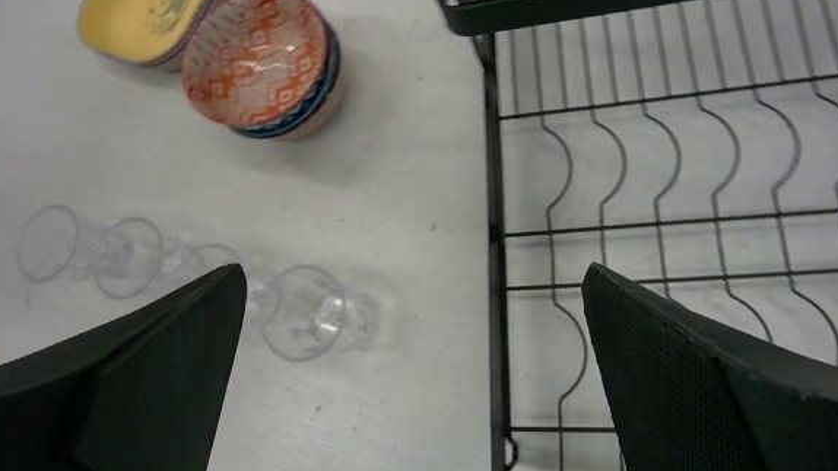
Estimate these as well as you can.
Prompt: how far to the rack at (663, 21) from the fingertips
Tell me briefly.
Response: The distance from the fingertips to the rack at (663, 21) is 36.0 centimetres.

